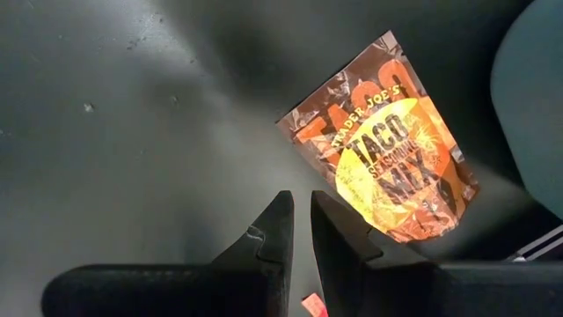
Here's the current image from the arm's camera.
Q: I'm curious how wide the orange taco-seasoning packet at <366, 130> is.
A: Roughly 0.081m
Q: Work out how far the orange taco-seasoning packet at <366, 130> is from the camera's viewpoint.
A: Roughly 0.181m
